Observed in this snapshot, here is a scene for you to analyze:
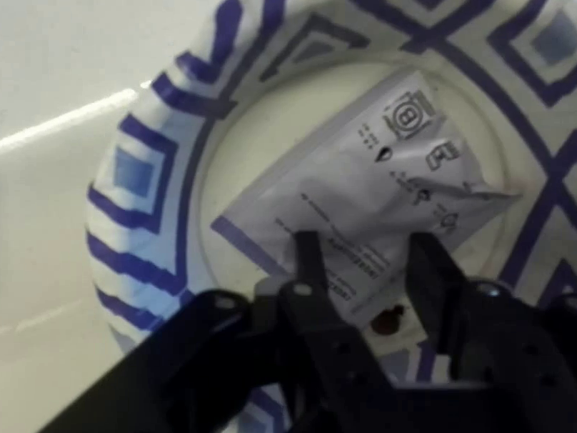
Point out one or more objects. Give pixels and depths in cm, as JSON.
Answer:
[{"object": "patterned bowl", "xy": [568, 133], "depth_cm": 14.2}, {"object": "white sachet", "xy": [346, 176], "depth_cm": 15.4}]

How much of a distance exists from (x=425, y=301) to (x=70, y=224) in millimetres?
111

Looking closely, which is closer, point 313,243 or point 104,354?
point 313,243

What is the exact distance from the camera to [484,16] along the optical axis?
124mm

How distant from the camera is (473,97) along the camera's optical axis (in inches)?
5.95

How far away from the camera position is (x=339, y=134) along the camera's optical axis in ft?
0.49

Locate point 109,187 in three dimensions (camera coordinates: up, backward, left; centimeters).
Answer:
(0.7, -12.8, 4.4)

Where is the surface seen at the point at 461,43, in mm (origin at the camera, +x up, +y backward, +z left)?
(44, -135, -44)

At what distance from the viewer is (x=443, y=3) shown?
0.398 ft

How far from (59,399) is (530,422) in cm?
16.8

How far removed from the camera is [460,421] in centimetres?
8.9

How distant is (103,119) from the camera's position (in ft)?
0.49

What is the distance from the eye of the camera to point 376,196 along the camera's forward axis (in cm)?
15.8

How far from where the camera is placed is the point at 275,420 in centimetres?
16.4

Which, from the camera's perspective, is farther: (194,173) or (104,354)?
(104,354)

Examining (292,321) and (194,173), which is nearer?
(292,321)

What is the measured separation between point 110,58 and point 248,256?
0.07 metres

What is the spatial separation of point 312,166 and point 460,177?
0.04m
